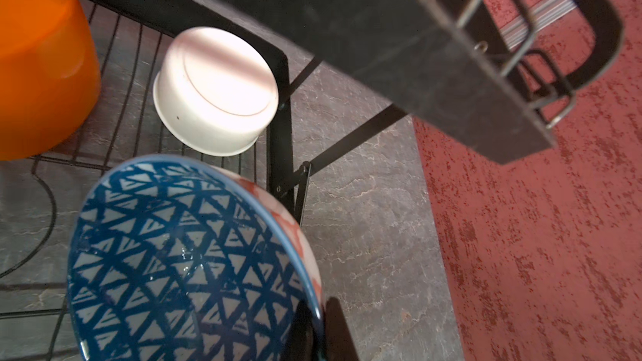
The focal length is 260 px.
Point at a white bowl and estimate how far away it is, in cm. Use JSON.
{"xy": [215, 90], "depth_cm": 21.6}
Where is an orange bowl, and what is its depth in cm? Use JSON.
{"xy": [25, 79], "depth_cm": 13.6}
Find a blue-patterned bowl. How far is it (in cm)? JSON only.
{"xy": [189, 279], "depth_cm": 14.2}
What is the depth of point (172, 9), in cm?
24.8
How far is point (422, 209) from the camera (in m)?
0.508
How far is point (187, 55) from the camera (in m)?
0.211
